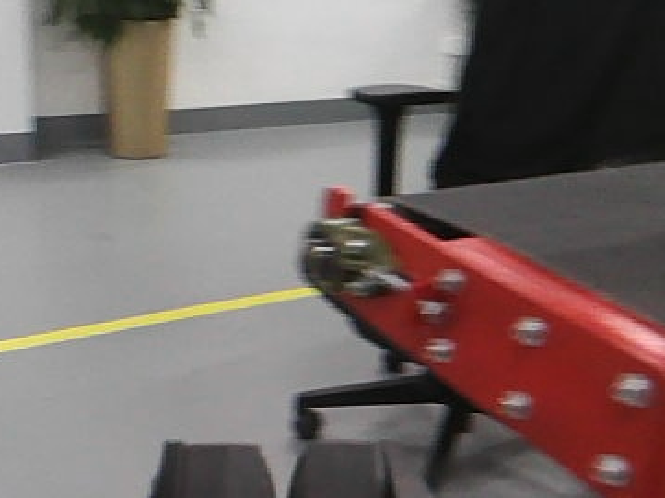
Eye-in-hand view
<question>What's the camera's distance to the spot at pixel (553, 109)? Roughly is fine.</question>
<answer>It's 167 centimeters away.</answer>
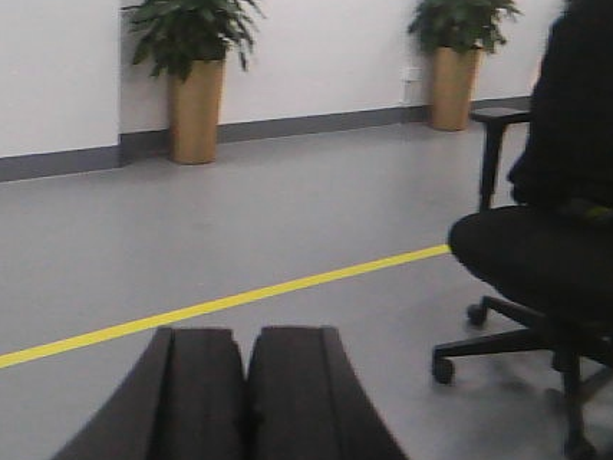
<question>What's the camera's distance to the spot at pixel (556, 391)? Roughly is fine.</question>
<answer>It's 191 centimeters away.</answer>
